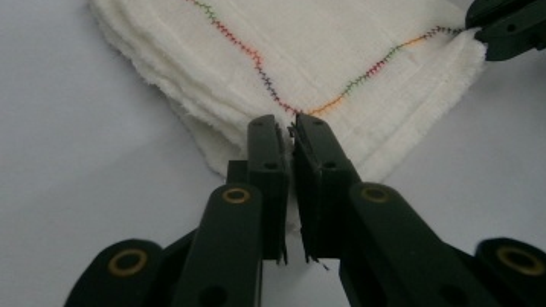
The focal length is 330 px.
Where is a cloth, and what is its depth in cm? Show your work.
Pixel: (282, 28)
Edge pixels: (131, 60), (482, 60)
Span in pixels = 482 - 131 = 351 px
Physical span ≈ 13.5 cm
Distance from the camera = focal length · physical span / span in pixels = 330 · 13.5 / 351 = 12.7 cm
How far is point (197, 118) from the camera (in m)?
0.11
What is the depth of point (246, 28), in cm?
12.4
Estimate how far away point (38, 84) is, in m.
0.12
